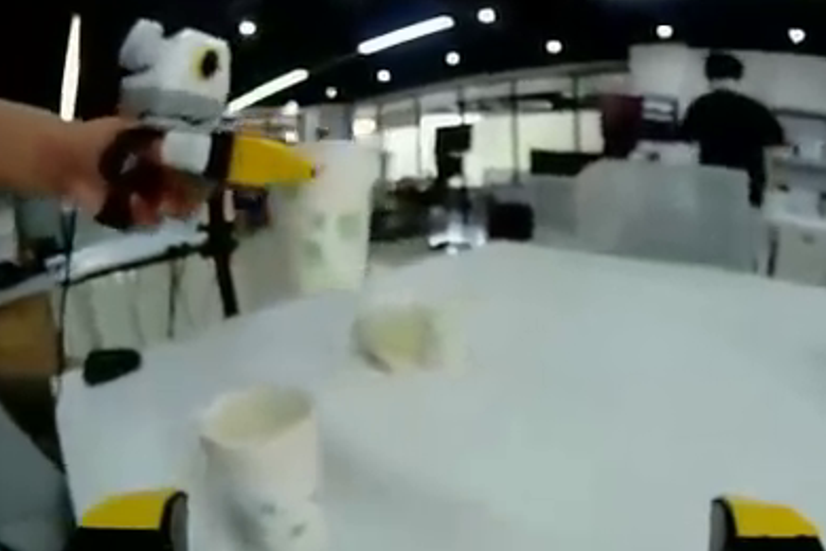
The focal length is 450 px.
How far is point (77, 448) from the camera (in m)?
0.333
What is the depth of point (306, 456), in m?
0.236
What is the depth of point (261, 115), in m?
5.335
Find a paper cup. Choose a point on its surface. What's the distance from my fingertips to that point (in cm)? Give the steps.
Where the fingertips would meet: pixel (479, 487), depth ≈ 12.8 cm
Paper cup: pixel (320, 217), depth ≈ 23.9 cm
Forward = object depth - fingertip depth = 23.9 - 12.8 = 11.1 cm
Right of the fingertips ≈ -7.9 cm
Down from the fingertips ≈ -10.4 cm
Total distance = √(forward² + right² + down²) = √(11.1² + (-7.9)² + (-10.4)²) = 17.1 cm
